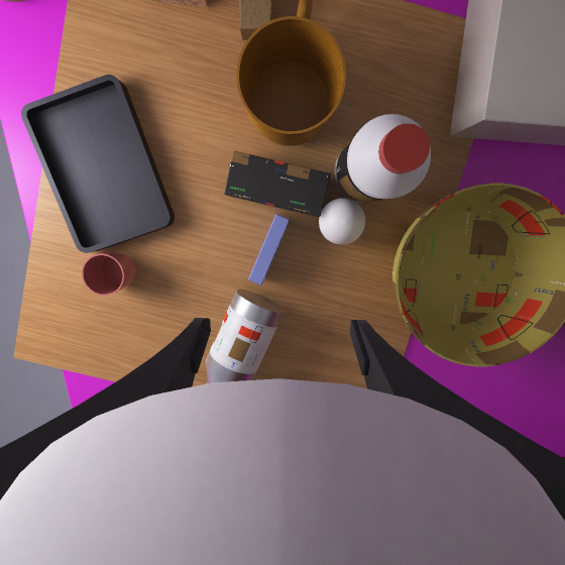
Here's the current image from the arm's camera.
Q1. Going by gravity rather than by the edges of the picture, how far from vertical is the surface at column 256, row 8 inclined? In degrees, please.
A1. 90

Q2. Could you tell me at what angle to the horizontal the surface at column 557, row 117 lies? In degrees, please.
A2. 0

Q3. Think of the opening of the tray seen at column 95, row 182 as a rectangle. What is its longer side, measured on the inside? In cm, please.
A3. 13.2

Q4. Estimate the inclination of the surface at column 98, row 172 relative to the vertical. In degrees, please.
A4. 90

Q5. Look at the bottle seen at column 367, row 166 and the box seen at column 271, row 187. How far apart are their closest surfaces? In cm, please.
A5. 0.8

